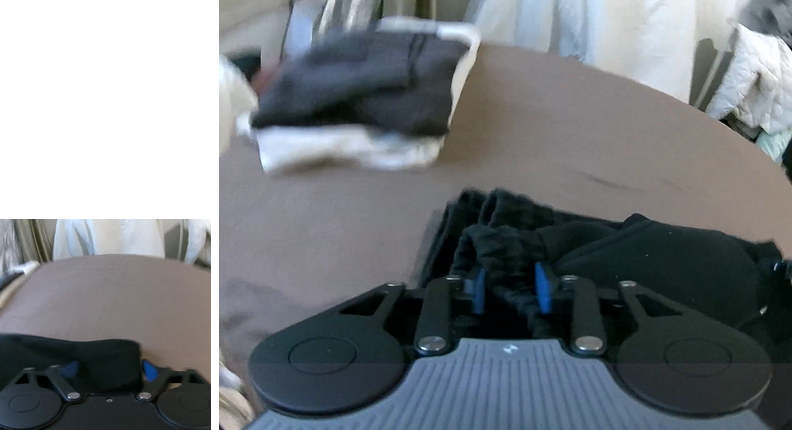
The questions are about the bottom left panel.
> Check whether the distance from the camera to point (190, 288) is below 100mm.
nope
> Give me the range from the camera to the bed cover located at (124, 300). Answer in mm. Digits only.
269
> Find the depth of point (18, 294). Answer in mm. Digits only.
438
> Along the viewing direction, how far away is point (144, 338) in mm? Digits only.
192
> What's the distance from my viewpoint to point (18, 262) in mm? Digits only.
841
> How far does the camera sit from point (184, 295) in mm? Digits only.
261
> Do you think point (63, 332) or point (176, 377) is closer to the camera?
point (176, 377)
